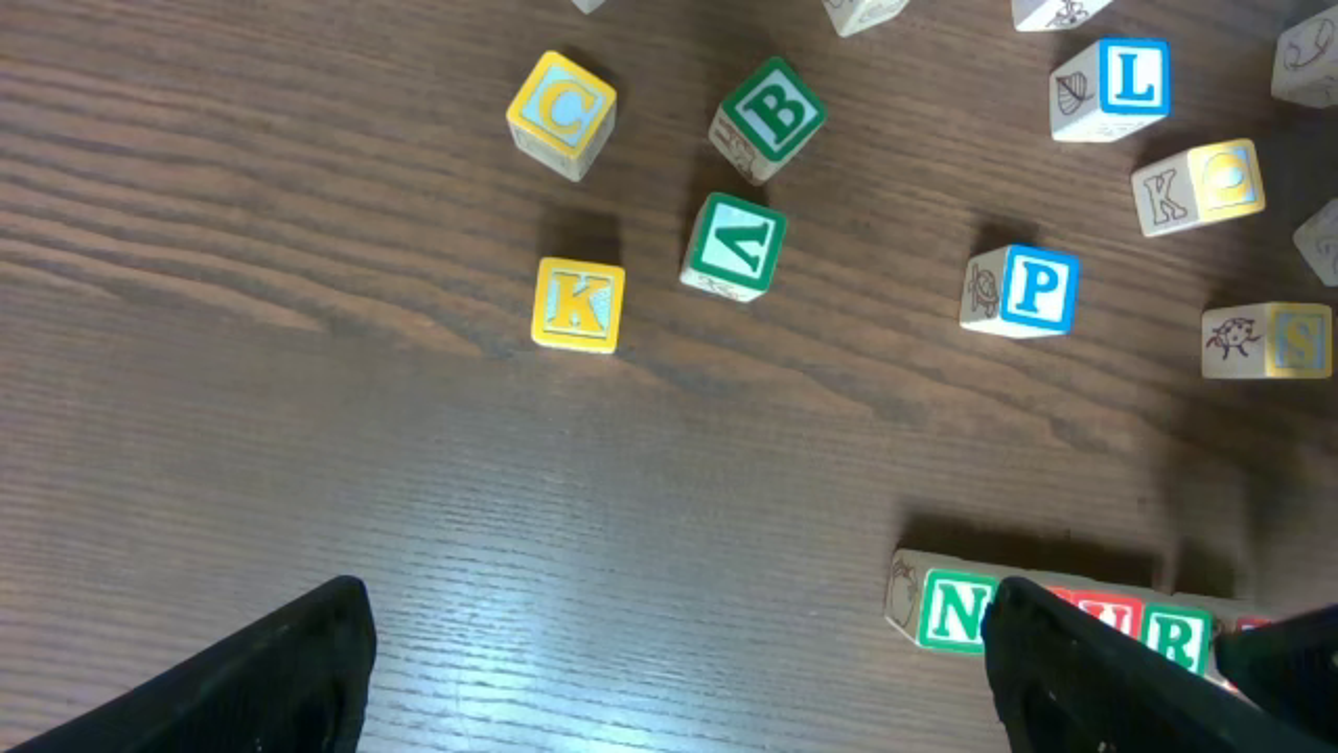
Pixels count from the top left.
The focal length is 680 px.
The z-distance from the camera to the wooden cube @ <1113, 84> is 26.3 cm.
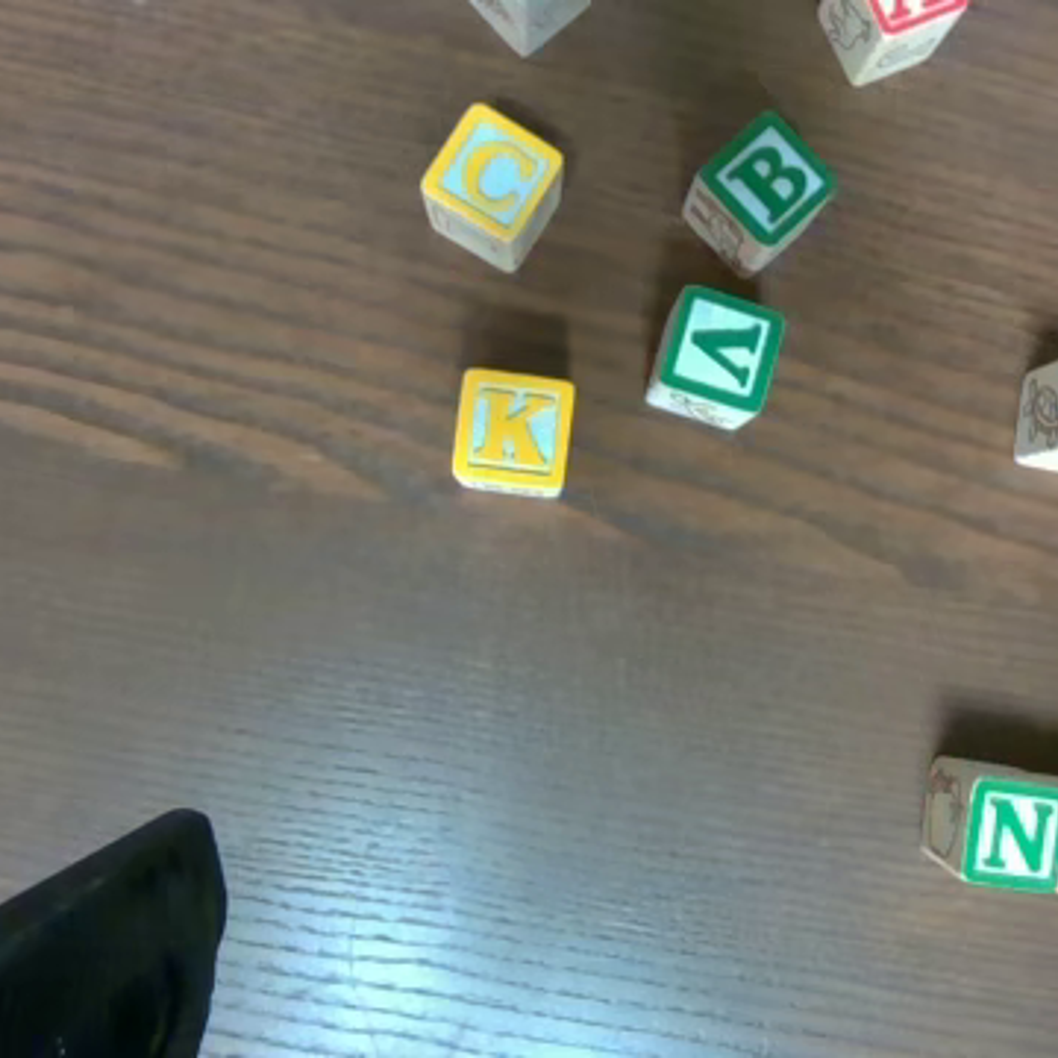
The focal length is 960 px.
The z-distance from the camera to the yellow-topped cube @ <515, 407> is 25.8 cm.
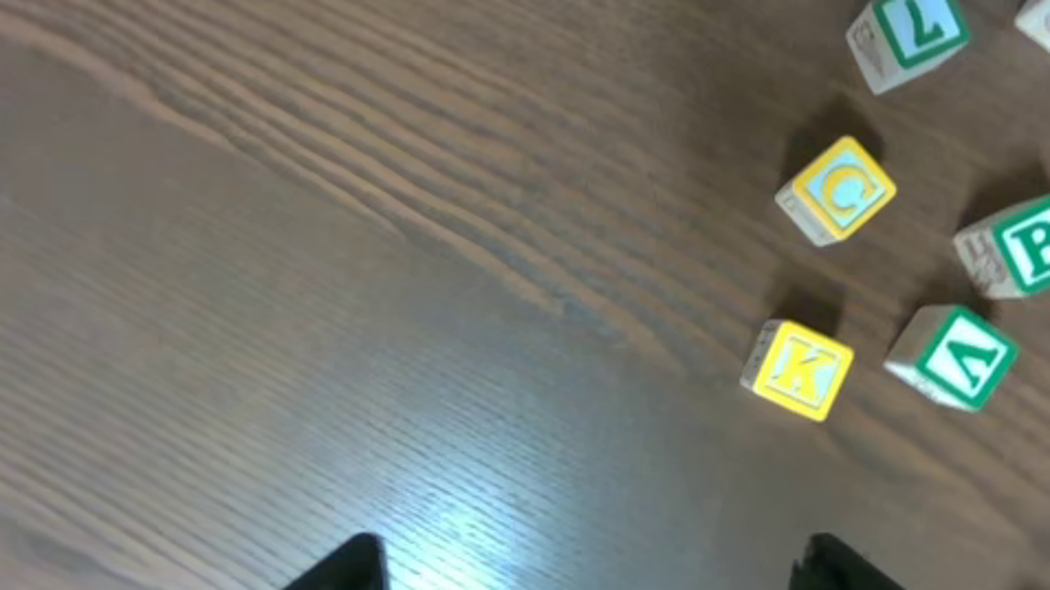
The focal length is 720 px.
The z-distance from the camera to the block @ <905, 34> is 26.9 cm.
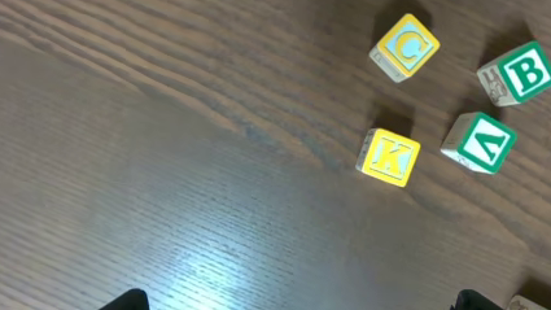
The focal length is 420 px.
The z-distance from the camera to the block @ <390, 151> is 26.7 cm.
